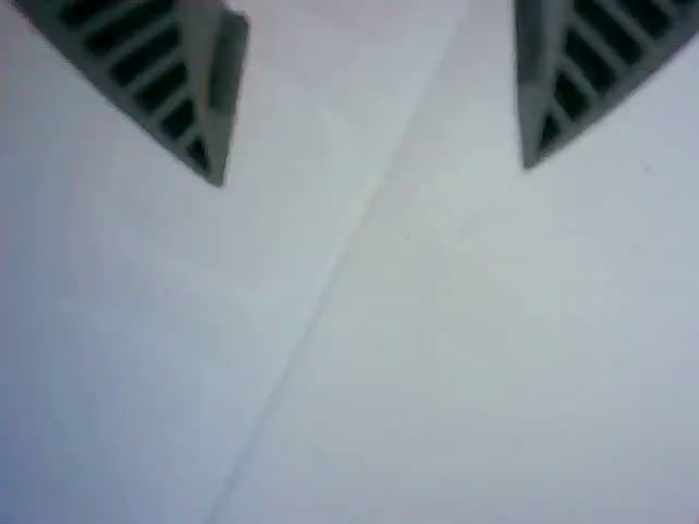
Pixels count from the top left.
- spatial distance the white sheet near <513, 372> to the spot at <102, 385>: 21.9 centimeters
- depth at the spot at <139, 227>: 26.1 centimeters
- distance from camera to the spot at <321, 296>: 26.2 centimeters
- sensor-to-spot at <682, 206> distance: 26.0 centimeters
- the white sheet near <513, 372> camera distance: 26.4 centimeters
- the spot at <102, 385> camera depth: 26.6 centimeters
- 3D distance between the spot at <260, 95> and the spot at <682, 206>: 22.7 centimeters
